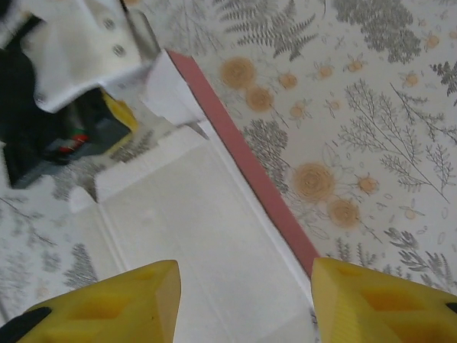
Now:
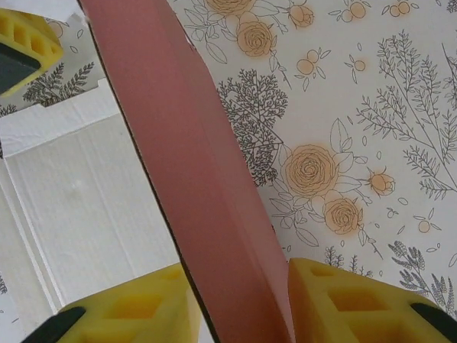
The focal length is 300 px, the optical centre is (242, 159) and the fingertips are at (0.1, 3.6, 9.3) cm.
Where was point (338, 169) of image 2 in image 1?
[332, 178]
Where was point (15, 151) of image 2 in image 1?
[106, 197]
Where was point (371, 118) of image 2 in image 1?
[350, 139]
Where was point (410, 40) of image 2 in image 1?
[366, 84]
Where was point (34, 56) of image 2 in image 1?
[126, 125]
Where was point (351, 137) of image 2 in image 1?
[338, 155]
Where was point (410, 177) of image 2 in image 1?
[389, 178]
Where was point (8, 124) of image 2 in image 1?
[101, 179]
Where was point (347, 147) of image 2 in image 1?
[336, 162]
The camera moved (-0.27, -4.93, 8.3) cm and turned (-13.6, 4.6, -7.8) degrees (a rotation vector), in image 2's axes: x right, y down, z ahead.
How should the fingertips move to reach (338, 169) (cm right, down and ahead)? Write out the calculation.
Match in image 1: (332, 178)
Lens distortion: small
With the camera's turn undone = (332, 178) rotated by (13.6, -4.6, 7.8) degrees = (308, 117)
Shift in y = 117 − 169 = -52 px
Pixels from centre = 117 − 159 = -42 px
Depth = (focal length × move down − pixels from centre × move ahead) ÷ shift = (300 × (-4.93) − (-42) × 8.3) ÷ (-52) = (-1479 − (-348.6)) ÷ (-52) = -1130.4 ÷ (-52) = 21.7 cm
Right of the camera = (x − centre x) × depth ÷ focal length = (338 − 242) × 21.7 ÷ 300 = 6.9 cm
Down from the camera = (y − centre y) × depth ÷ focal length = (169 − 159) × 21.7 ÷ 300 = 0.7 cm
From the fingertips = (right, down, depth) − fingertips = (6.9, 0.7, 21.7) − (0.1, 3.6, 9.3) = (6.8, -2.9, 12.4) cm
If I closed now, would that point be between the fingertips? no
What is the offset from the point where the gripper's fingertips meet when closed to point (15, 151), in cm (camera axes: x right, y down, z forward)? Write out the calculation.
Match in image 1: (106, 197)
Lens distortion: small
With the camera's turn undone = (106, 197) rotated by (13.6, -4.6, 7.8) degrees = (76, 104)
Shift in x = 76 − 15 = 61 px
Pixels from centre = 76 − 242 = -166 px
Depth = (focal length × move right − pixels from centre × move ahead) ÷ shift = (300 × (-0.27) − (-166) × 8.3) ÷ 61 = (-81 − (-1377.8)) ÷ 61 = 1296.8 ÷ 61 = 21.3 cm
Right of the camera ≈ -16.4 cm
Down from the camera ≈ -0.6 cm
From the fingertips = (right, down, depth) − fingertips = (-16.4, -0.6, 21.3) − (0.1, 3.6, 9.3) = (-16.5, -4.2, 12.0) cm
If I closed now, would that point be between the fingertips? no
